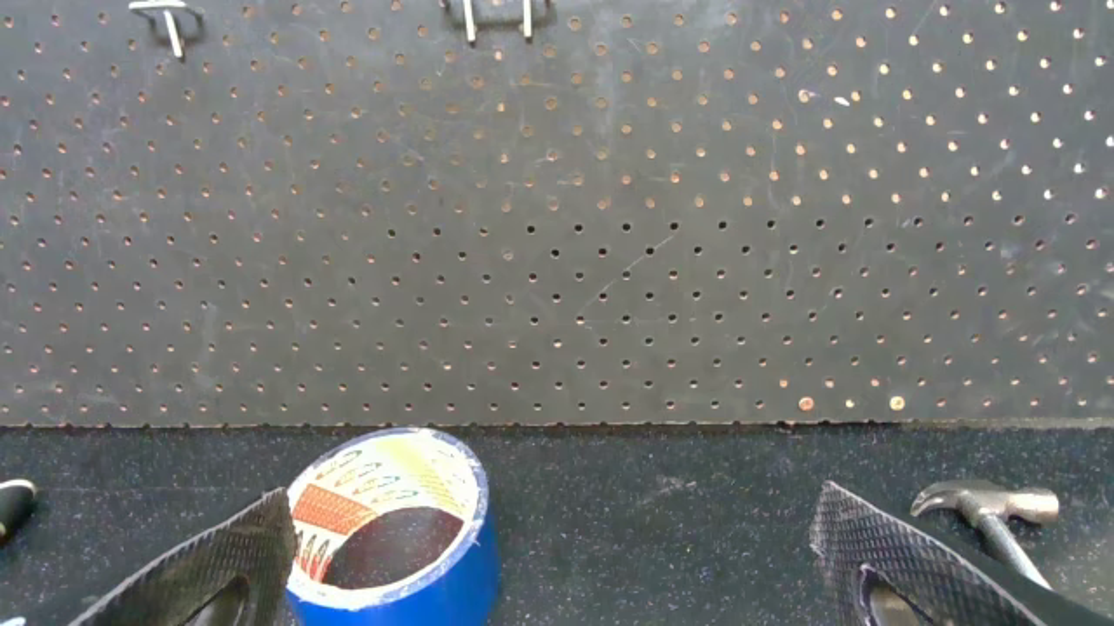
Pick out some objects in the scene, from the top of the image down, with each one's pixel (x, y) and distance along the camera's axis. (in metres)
black pegboard: [625, 211]; 0.296 m
blue tape roll: [402, 466]; 0.268 m
hammer: [986, 505]; 0.261 m

